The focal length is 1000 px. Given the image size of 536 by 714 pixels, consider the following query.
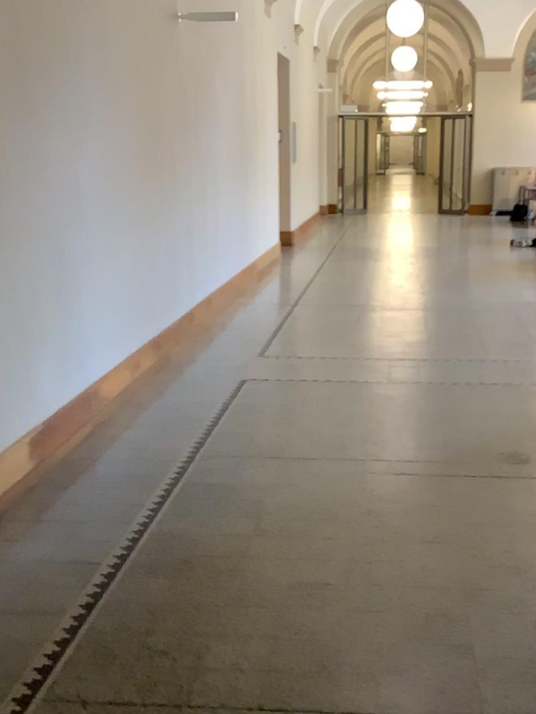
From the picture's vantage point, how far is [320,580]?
3.48 meters

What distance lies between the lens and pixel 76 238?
4.98m

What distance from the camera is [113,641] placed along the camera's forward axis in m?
3.05

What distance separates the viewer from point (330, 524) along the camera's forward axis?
13.1 ft

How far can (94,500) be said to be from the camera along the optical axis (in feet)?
14.1

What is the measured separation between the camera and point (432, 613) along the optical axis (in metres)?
3.22

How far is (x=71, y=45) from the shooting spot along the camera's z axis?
4893 millimetres

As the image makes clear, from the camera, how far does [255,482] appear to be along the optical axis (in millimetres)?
4478

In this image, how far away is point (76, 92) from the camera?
4.95 m

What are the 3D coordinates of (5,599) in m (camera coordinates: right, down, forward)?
(-0.87, 0.80, 3.36)
